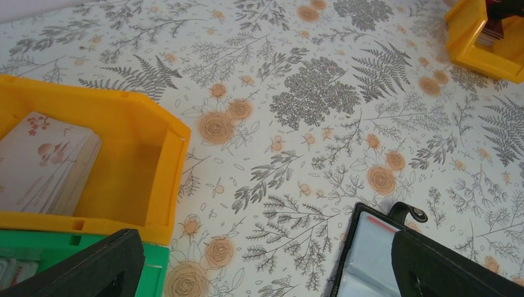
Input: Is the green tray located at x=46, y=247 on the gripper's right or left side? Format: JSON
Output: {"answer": "left"}
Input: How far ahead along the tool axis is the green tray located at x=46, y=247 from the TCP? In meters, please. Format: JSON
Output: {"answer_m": 0.057}
